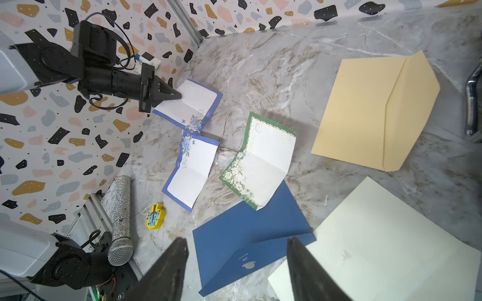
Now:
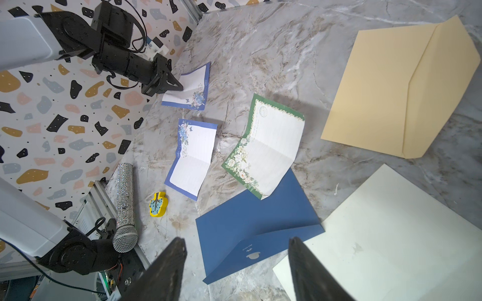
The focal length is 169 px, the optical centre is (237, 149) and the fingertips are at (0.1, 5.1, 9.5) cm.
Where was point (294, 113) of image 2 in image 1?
[286, 129]
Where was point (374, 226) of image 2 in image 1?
[360, 234]
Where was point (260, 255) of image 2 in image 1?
[255, 264]
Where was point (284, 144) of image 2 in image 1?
[278, 157]
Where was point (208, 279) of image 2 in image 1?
[204, 291]
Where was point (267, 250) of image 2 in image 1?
[262, 259]
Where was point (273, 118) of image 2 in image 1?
[267, 133]
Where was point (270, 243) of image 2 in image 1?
[266, 252]
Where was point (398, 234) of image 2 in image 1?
[382, 241]
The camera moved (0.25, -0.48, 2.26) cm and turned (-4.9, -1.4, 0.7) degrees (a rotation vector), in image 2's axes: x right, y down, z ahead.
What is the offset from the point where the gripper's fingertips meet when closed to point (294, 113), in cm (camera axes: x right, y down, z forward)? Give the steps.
In image 1: (286, 129)
Lens distortion: small
With the camera's turn undone = (286, 129) rotated by (4.9, 1.4, -0.7) degrees = (291, 113)
Disparity in x = 291 - 294 = -3 px, too small to triangulate
Estimated depth ≈ 27.7 cm
Right of the camera ≈ 9.3 cm
Down from the camera ≈ -5.5 cm
Offset = (right, down, depth) - fingertips = (9.3, -5.5, 27.7) - (0.1, 5.1, 9.5) = (9.2, -10.6, 18.2) cm
Between the fingers? no
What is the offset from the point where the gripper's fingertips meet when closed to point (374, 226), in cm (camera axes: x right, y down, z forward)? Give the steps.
In image 1: (360, 234)
Lens distortion: small
With the camera's turn undone = (360, 234) rotated by (4.9, 1.4, -0.7) degrees = (363, 216)
Disparity in x = 363 - 374 = -11 px
Pixels from centre = 363 - 237 = 126 px
Depth = (focal length * move right - pixels from centre * move ahead) / disparity = (169 * 0.25 - 126 * 2.26) / (-11) = (42.25 - 284.76) / (-11) = -242.51 / (-11) = 22.0 cm
Right of the camera ≈ 17.8 cm
Down from the camera ≈ 9.5 cm
Offset = (right, down, depth) - fingertips = (17.8, 9.5, 22.0) - (0.1, 5.1, 9.5) = (17.7, 4.4, 12.5) cm
Between the fingers? no
